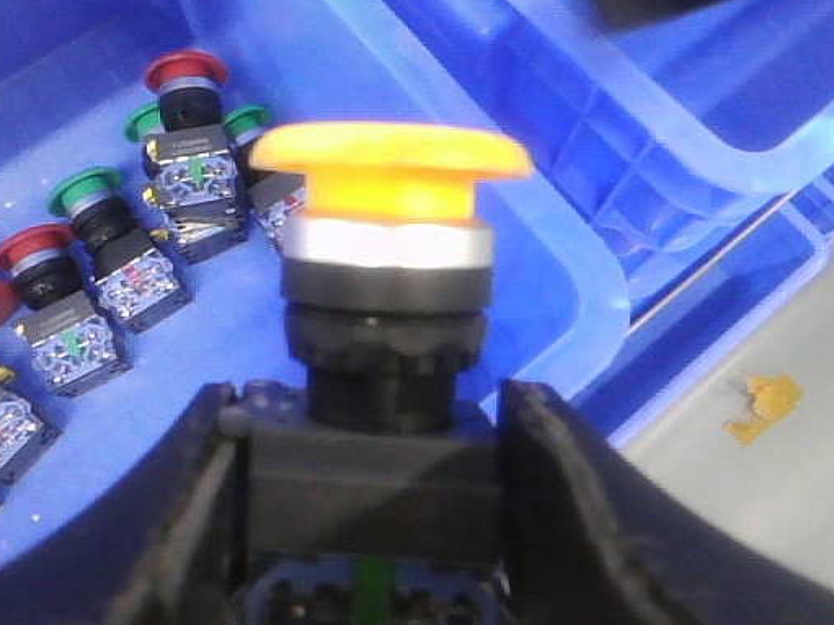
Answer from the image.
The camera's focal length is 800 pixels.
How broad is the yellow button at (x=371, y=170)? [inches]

0.5 inches or so.

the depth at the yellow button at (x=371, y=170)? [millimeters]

Looks like 104 millimeters.

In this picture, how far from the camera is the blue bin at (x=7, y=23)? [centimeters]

41.0 centimeters from the camera.

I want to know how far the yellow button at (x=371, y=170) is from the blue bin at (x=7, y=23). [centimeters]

Straight line: 37.3 centimeters.

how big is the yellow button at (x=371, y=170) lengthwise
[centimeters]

Somewhere around 3.8 centimeters.

